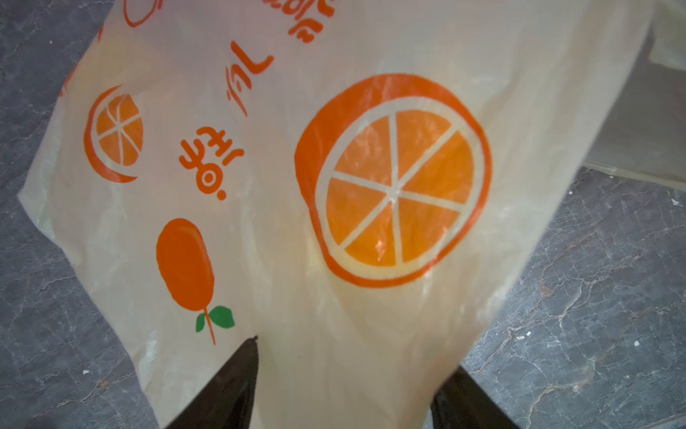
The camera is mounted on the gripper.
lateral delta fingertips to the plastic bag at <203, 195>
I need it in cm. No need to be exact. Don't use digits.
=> Left by six centimetres
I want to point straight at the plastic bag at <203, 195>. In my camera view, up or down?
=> Up
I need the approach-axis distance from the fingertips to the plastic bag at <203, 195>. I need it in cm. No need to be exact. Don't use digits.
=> Three centimetres
